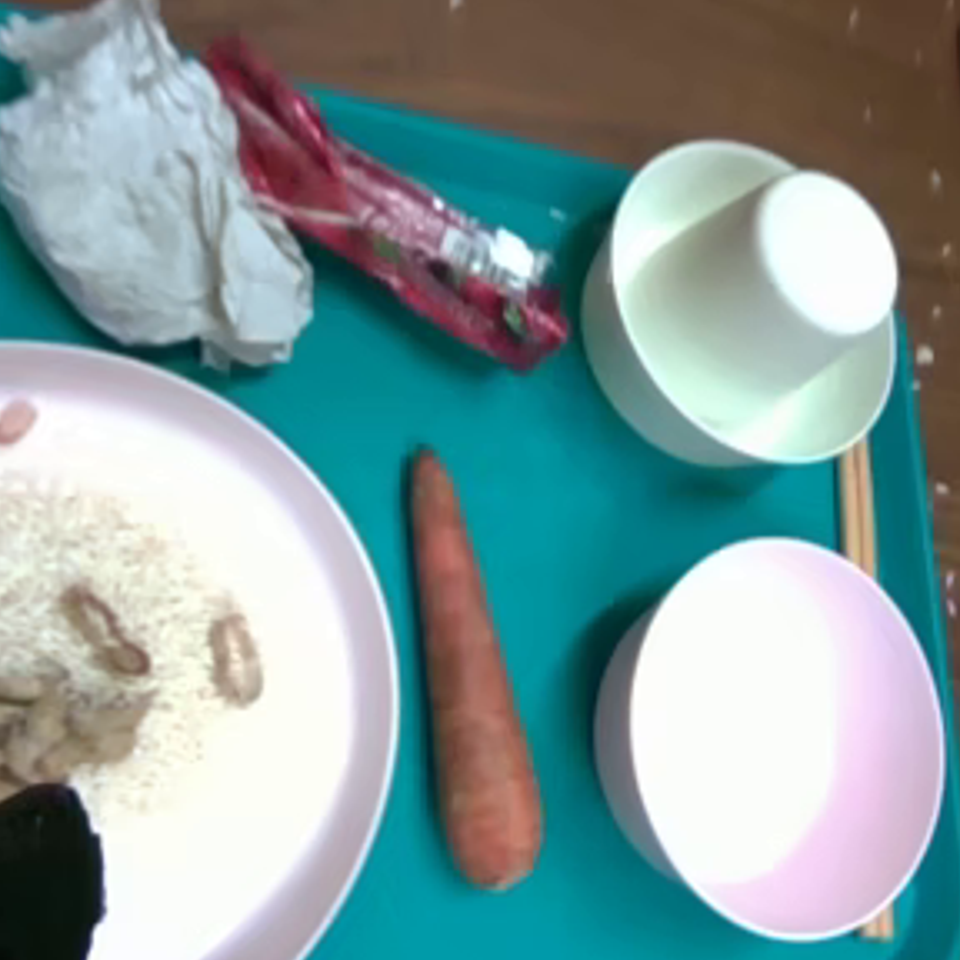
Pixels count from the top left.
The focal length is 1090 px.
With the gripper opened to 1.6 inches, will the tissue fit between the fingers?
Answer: Nope
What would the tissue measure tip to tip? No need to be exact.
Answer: I make the tissue about 4 inches.
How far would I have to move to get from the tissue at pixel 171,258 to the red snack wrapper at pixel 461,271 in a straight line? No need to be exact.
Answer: I get 3 inches.
